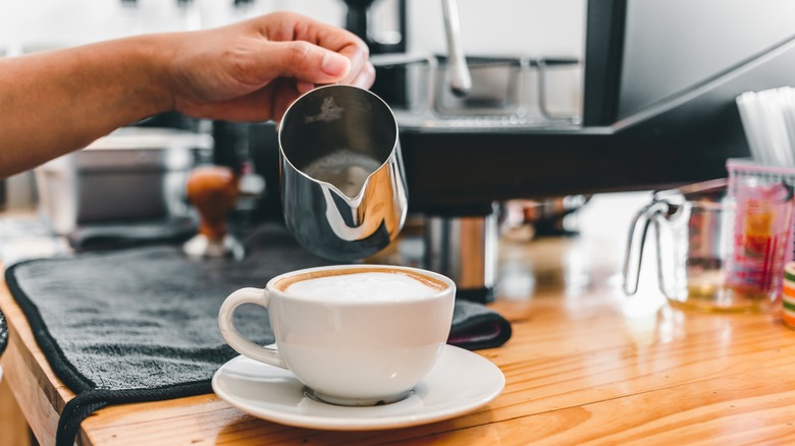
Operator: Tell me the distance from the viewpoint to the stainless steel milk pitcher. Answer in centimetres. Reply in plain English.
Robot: I'd say 71.5 centimeters.
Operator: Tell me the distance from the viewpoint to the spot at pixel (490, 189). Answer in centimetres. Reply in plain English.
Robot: It's roughly 81.8 centimeters from the lens.
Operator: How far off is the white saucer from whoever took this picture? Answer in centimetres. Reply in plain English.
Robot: Roughly 58.1 centimeters.
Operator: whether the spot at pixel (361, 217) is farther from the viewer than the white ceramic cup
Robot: Yes
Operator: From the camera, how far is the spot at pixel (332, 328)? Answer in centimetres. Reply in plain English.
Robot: Close to 56.9 centimeters.
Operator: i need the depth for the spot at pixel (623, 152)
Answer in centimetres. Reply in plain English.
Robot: It's 85.5 centimeters away.
